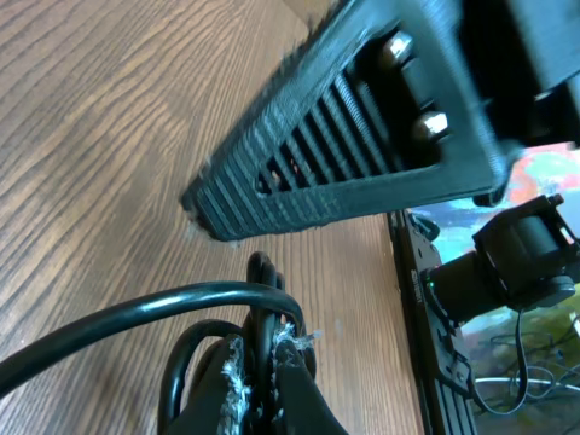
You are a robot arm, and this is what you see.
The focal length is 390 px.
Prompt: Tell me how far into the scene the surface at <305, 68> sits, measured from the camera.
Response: I'd say 9.8 cm.

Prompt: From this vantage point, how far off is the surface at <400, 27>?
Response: About 9.9 cm from the camera.

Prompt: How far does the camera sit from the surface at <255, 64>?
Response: Somewhere near 49.4 cm.

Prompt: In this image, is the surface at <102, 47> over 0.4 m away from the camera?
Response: nope

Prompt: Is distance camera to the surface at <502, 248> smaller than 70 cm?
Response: yep

